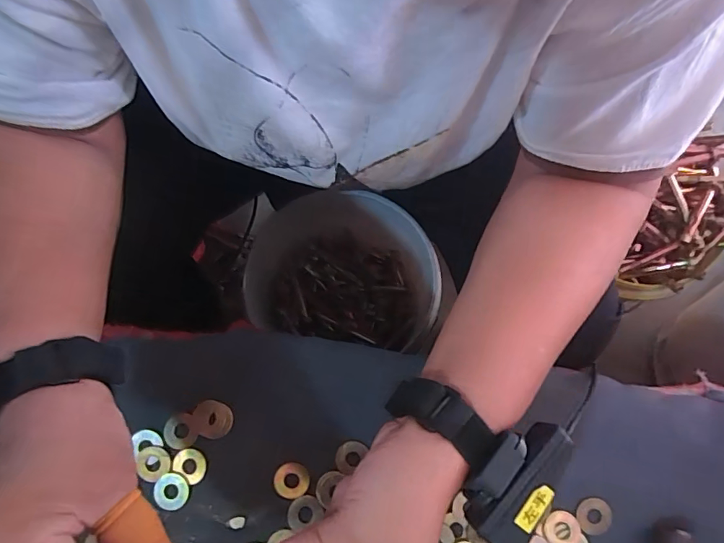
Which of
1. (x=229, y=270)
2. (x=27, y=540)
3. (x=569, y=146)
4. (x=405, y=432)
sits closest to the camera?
(x=27, y=540)

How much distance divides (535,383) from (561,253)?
8.2 cm

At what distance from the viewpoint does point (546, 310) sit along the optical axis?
270mm

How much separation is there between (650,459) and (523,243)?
0.189 meters

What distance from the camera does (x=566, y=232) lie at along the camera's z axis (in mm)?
285

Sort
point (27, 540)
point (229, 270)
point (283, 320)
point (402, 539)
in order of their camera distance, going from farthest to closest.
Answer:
1. point (229, 270)
2. point (283, 320)
3. point (402, 539)
4. point (27, 540)

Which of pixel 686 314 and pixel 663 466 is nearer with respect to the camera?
pixel 663 466

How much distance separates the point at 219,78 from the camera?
0.282m

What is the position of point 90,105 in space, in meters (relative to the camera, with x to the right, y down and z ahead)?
(-0.177, -0.108, 0.294)

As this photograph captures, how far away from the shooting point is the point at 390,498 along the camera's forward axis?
0.226 m

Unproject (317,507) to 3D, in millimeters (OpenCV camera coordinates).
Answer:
(-31, 164, 314)

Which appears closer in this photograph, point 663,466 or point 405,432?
point 405,432

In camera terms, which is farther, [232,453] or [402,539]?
[232,453]

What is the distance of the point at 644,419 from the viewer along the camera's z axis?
0.338 meters

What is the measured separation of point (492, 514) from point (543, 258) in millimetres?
150

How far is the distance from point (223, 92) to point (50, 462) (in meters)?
0.227

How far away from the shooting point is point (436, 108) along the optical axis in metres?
0.292

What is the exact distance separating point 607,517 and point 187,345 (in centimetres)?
33.5

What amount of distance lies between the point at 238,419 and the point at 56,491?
147 millimetres

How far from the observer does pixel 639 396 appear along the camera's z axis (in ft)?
1.135

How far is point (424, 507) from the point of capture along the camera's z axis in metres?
0.226

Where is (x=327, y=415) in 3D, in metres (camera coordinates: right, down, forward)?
(-0.026, 0.107, 0.336)

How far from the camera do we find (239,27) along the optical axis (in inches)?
9.62
